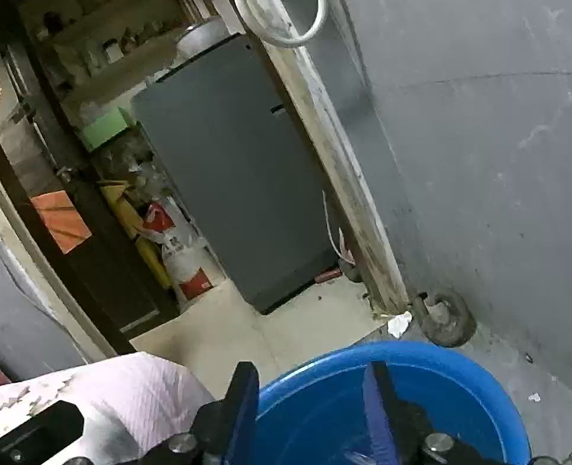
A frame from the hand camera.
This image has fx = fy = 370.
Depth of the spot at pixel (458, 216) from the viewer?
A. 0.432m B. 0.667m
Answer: B.
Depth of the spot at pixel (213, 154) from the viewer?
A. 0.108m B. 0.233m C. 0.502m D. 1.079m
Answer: D.
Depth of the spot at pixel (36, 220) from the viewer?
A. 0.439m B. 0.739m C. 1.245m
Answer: B.
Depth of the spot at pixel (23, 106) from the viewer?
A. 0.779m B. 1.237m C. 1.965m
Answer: B.
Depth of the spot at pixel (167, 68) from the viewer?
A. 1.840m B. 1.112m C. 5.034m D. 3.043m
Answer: A.
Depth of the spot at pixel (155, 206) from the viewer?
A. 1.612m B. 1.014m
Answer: A.
